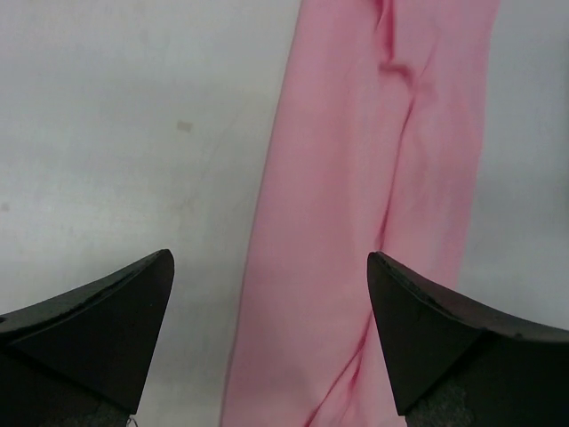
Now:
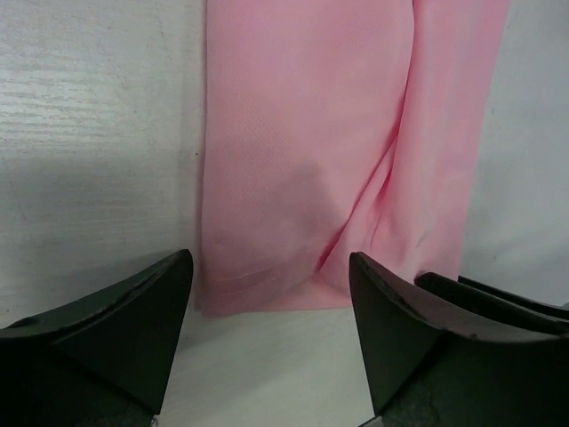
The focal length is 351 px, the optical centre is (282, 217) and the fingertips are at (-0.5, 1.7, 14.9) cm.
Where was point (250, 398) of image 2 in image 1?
out of view
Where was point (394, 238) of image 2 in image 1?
[357, 420]
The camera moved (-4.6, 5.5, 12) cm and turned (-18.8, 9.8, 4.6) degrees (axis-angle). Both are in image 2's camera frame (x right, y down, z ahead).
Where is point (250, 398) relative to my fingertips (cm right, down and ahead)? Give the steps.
In image 1: out of view, so can't triangulate
Estimated depth ≈ 18.2 cm
Right of the camera = (x − centre x) × depth / focal length = (250 − 282) × 18.2 / 351 = -1.7 cm
Down from the camera = (y − centre y) × depth / focal length = (398 − 217) × 18.2 / 351 = 9.4 cm
From the fingertips = (right, down, depth) − fingertips = (-1.7, 9.4, 18.2) − (-0.5, 1.7, 14.9) = (-1.2, 7.7, 3.3) cm
Between the fingers? no
